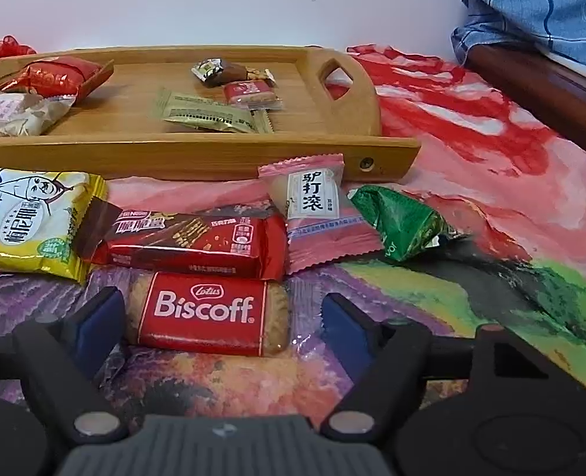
Prompt: Which of the pink sweet at pixel (315, 206) and the red Biscoff biscuit at pixel (211, 314) is at the front, depth-wise? Tell me briefly.
Response: The red Biscoff biscuit sits closer.

Prompt: What distance separates the surface at (424, 109) from the green packet at pixel (402, 224), in inches? Tell me briefly.
Response: Around 9.1 inches.

Prompt: Which object, the surface at (424, 109) or the yellow biscuit pack at pixel (14, 224), has more distance to the camera? Tell me briefly.
Response: It would be the surface at (424, 109).

Prompt: How far is it from the dark red wafer bar at pixel (190, 245) over to the yellow biscuit pack at pixel (14, 224), in inches? Tell me briefly.
Response: Straight line: 3.4 inches.

